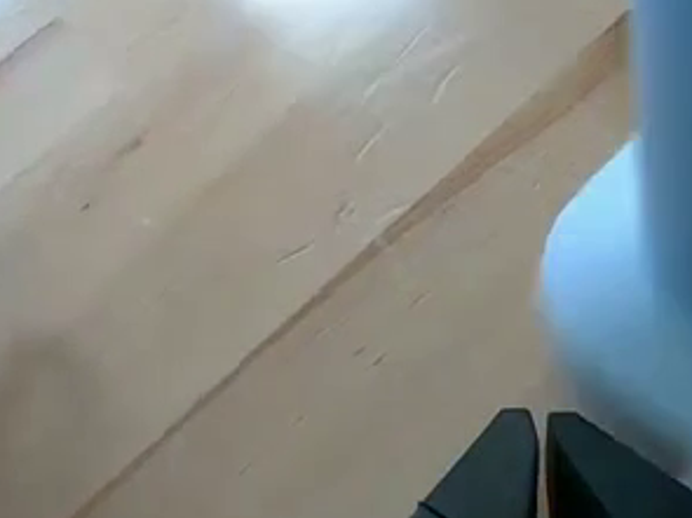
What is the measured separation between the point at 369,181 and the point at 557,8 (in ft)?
0.185

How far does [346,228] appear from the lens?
0.510ft

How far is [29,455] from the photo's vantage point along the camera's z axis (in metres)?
0.157

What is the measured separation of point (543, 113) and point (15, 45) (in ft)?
0.493

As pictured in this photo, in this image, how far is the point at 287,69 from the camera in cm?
18.4

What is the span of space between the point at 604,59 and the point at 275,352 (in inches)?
3.49

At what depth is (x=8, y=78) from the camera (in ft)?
0.720

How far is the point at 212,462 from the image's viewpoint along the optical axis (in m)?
0.141

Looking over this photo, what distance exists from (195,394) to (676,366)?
89 mm

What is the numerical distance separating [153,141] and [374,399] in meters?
0.089

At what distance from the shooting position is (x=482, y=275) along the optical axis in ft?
0.456

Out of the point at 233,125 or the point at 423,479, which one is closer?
the point at 423,479

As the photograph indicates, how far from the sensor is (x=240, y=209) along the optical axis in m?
0.168

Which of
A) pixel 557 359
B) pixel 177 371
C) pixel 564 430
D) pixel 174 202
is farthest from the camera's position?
pixel 174 202

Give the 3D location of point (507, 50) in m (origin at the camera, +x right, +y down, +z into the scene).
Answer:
(0.035, -0.045, 0.163)

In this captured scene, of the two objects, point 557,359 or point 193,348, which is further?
point 193,348

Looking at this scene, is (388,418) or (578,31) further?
(578,31)

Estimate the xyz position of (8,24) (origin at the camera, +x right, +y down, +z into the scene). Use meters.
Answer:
(-0.092, -0.065, 0.232)

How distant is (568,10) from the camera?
162 mm

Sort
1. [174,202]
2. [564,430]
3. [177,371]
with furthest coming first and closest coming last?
[174,202] > [177,371] > [564,430]

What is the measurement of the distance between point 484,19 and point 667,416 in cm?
10.1

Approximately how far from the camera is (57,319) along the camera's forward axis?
17.1 centimetres

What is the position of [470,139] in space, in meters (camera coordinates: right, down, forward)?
(0.026, -0.024, 0.155)
